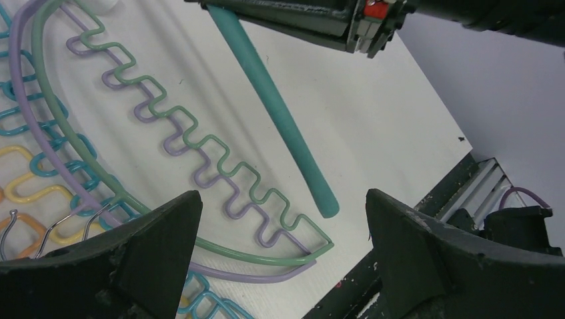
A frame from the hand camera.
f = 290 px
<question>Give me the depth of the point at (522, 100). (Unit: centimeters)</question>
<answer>54.8</answer>
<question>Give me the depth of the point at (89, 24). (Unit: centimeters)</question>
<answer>32.0</answer>
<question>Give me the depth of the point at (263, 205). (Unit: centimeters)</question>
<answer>33.9</answer>
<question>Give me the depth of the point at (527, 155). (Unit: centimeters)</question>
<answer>57.5</answer>
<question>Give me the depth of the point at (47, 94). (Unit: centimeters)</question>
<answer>25.4</answer>
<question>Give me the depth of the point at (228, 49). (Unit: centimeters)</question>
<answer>39.9</answer>
